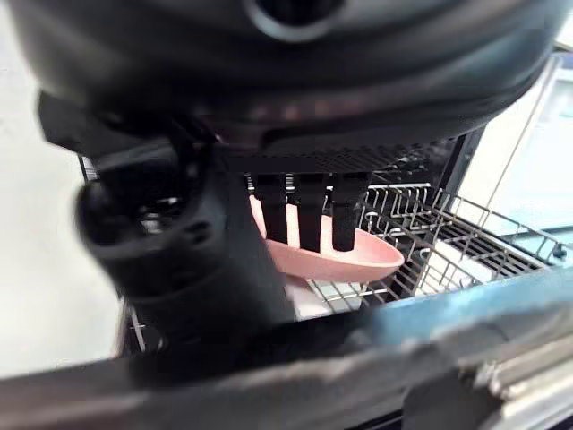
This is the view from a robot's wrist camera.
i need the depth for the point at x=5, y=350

roughly 14.3 inches

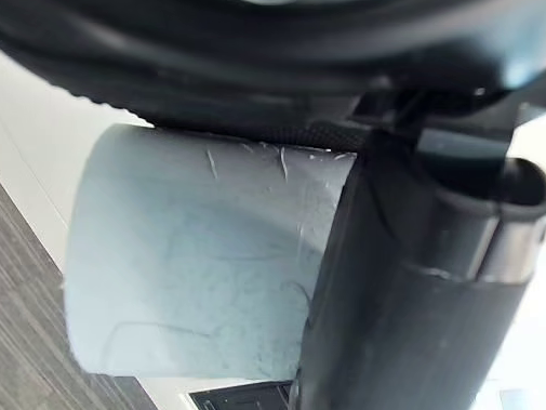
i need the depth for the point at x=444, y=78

roughly 1.9 inches

